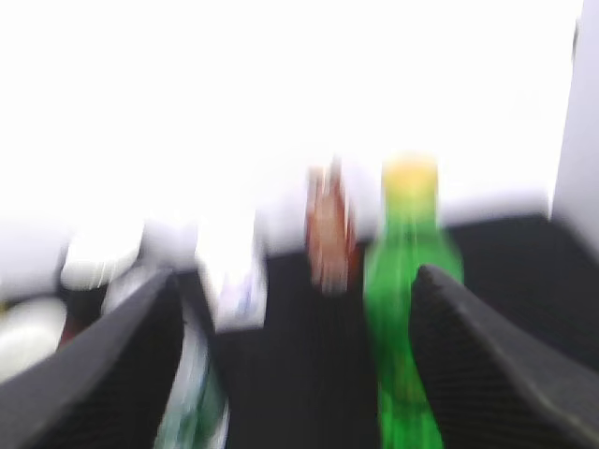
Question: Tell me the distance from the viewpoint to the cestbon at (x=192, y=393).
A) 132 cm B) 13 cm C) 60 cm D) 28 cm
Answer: D) 28 cm

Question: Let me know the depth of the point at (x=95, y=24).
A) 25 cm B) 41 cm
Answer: B) 41 cm

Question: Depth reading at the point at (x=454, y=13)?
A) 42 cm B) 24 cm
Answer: A) 42 cm

